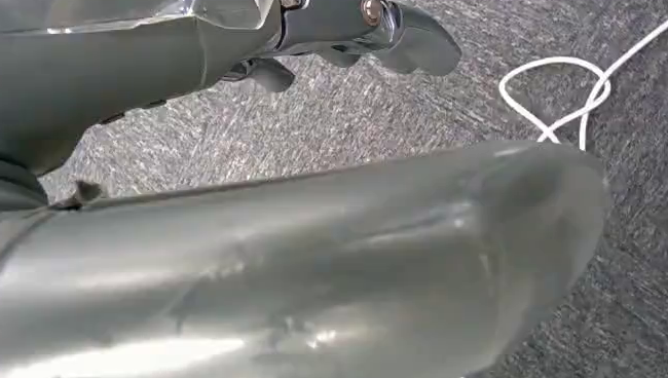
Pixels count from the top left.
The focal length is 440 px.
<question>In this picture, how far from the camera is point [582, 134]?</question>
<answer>Roughly 59.0 cm</answer>
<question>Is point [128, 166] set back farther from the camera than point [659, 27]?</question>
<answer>Yes</answer>
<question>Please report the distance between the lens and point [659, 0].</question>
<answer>Roughly 56.0 cm</answer>
